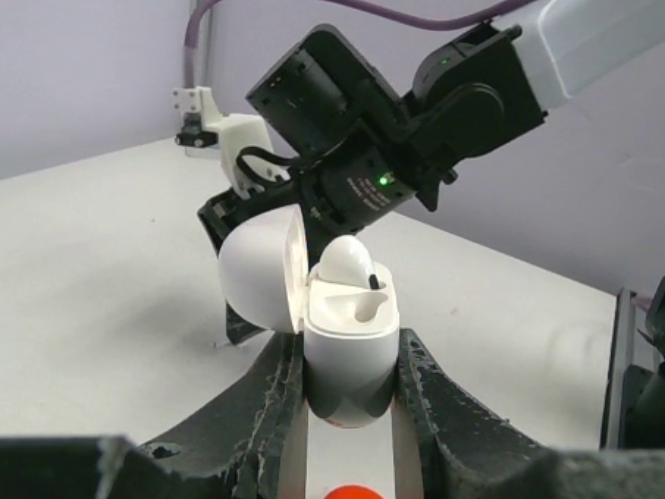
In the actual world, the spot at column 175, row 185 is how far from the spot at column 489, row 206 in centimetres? Approx. 43.5 centimeters.
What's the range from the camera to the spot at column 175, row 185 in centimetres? Approx. 77.3 centimeters.
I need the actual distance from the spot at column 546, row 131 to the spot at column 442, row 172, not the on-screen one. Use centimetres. Approx. 47.0 centimeters.
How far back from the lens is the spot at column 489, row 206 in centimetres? Approx. 81.7 centimeters.
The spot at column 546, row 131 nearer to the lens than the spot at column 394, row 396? No.
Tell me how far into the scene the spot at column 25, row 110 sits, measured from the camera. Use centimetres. Approx. 71.3 centimeters.
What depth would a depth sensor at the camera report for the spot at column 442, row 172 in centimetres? Approx. 35.2 centimeters.
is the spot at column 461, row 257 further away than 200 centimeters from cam No.
